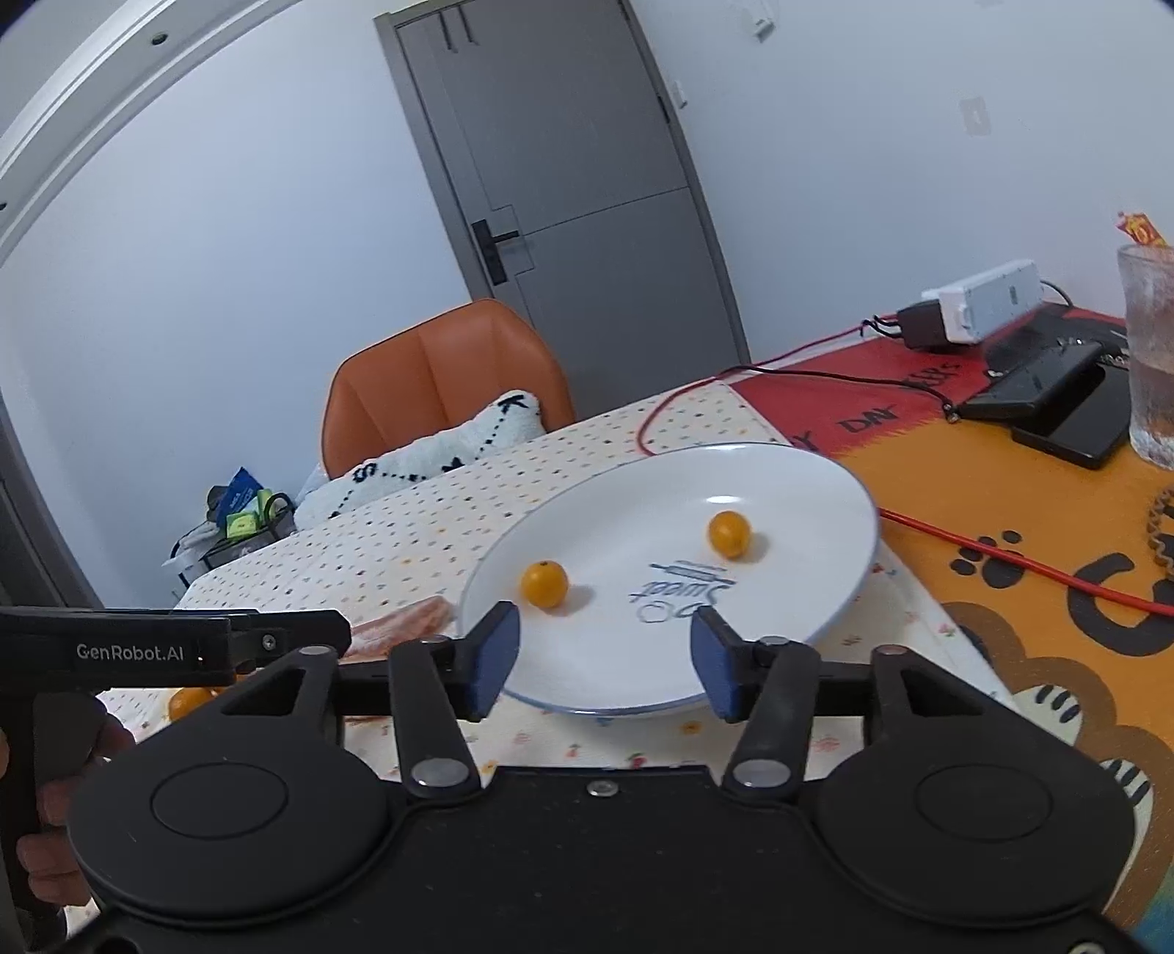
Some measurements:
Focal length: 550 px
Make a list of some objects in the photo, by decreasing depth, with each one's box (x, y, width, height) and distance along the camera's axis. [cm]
gray door: [381, 0, 363, 417]; 165.8 cm
brown leather chair: [322, 299, 253, 179]; 100.4 cm
white patterned pillow: [295, 390, 249, 140]; 91.6 cm
white power strip: [922, 260, 121, 85]; 38.7 cm
white plate: [459, 443, 419, 273]; 32.7 cm
black smartphone: [956, 342, 148, 78]; 29.6 cm
small orange fruit: [519, 561, 50, 49]; 28.5 cm
small orange fruit: [707, 511, 45, 48]; 27.0 cm
small orange fruit: [167, 687, 48, 34]; 26.7 cm

